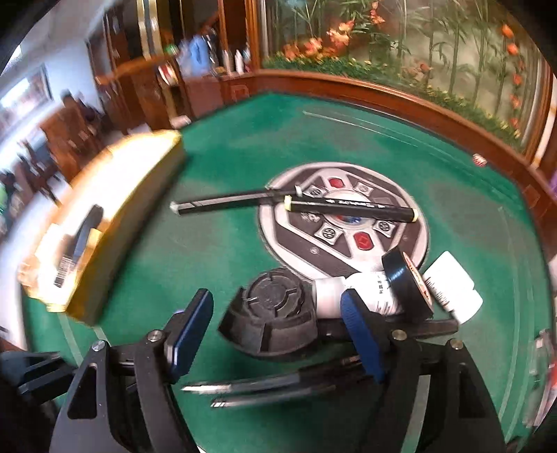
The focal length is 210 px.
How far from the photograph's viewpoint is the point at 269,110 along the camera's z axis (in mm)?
447

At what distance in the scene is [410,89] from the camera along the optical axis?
0.786 meters

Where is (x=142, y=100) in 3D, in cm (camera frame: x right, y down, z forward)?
(-66.9, -65.9, 74.7)

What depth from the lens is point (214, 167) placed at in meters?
0.287

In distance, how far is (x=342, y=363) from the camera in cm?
11.9

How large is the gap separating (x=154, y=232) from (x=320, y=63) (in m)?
1.285

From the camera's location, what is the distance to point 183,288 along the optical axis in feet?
0.549

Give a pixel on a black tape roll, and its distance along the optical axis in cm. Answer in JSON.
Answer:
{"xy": [407, 286], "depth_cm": 11.5}

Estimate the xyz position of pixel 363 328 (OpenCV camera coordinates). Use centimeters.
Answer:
(3.6, 3.9, 7.7)

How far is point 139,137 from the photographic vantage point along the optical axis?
0.283 meters

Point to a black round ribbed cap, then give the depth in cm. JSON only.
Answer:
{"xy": [275, 314], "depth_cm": 12.5}

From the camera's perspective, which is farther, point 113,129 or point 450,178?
point 113,129

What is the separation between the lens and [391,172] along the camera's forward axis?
26.7 centimetres

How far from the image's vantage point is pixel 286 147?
12.39 inches

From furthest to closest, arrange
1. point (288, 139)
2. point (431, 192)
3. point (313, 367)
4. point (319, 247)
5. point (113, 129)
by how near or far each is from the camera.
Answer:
1. point (113, 129)
2. point (288, 139)
3. point (431, 192)
4. point (319, 247)
5. point (313, 367)

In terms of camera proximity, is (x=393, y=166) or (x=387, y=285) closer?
(x=387, y=285)

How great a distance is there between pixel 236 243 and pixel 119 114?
4082mm

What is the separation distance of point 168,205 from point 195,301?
7.36 inches

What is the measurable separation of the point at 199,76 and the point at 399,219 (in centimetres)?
174.1
